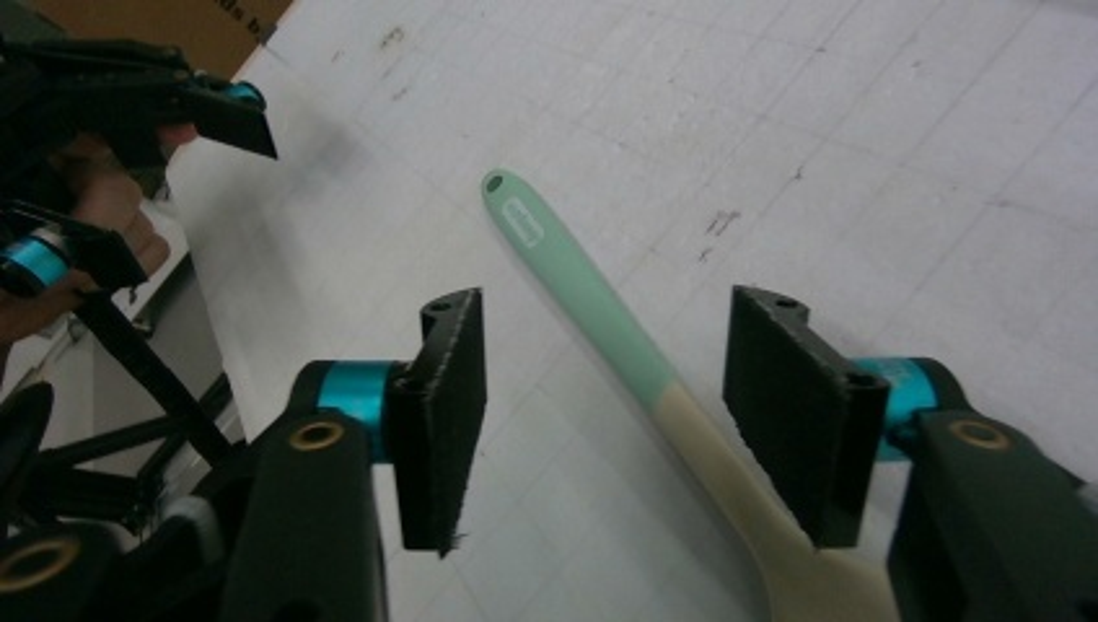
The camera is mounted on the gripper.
required jaw opening for the green handle located at <534, 231> ... 15 mm.
the green handle located at <534, 231> distance from lens ... 178 mm.
